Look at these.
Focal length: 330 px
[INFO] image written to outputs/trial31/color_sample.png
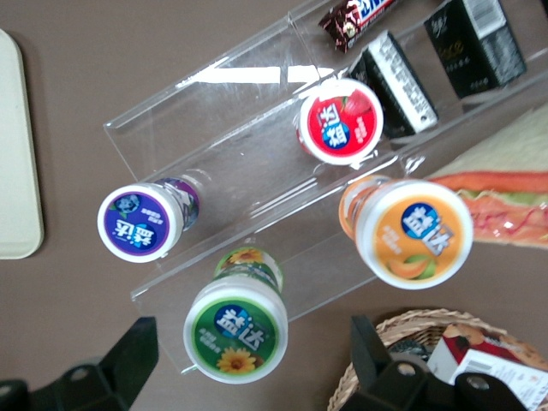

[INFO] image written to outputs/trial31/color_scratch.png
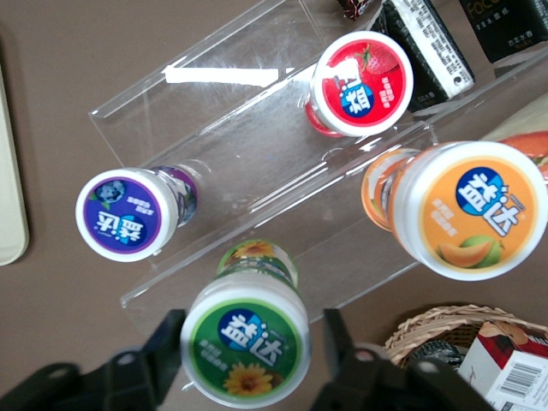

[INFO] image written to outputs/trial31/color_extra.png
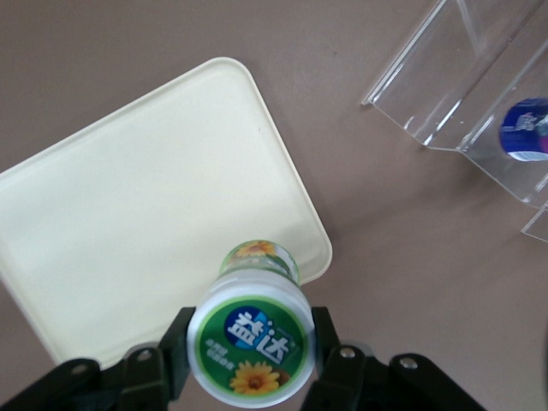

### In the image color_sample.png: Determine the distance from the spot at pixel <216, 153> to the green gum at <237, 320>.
~9.9 inches

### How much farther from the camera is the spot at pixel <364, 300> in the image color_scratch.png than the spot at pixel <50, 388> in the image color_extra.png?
11.1 inches

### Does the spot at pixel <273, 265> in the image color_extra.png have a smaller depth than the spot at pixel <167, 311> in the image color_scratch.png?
yes

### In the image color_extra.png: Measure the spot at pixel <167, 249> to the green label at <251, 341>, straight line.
~11.1 inches

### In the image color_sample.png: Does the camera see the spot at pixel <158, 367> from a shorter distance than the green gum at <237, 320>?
no

